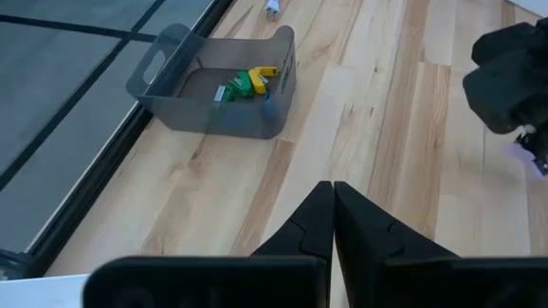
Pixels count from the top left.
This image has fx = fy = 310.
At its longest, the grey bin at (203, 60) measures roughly 21.0 cm.
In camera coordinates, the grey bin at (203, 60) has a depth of 48.7 cm.
